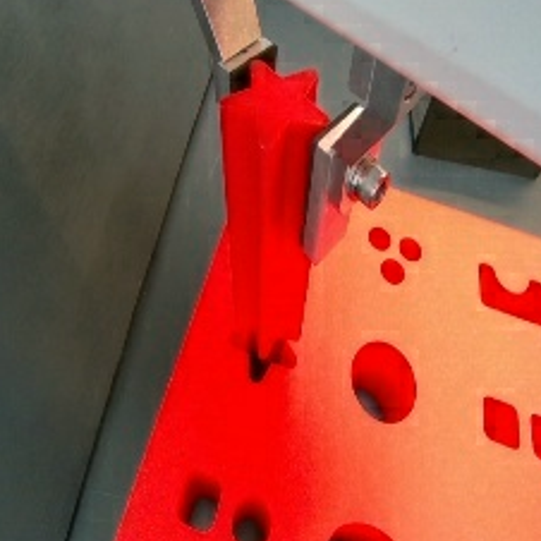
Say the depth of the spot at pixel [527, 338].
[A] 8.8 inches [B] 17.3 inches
A
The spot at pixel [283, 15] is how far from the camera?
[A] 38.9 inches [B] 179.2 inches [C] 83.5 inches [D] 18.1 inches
D
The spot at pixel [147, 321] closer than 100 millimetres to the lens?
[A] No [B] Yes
A
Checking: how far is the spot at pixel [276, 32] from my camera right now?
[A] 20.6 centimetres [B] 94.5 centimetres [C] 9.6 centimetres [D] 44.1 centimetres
D
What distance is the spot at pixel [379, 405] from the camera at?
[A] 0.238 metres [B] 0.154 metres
A
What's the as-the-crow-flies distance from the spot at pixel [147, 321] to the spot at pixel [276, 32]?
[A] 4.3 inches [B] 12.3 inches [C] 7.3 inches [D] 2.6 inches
B
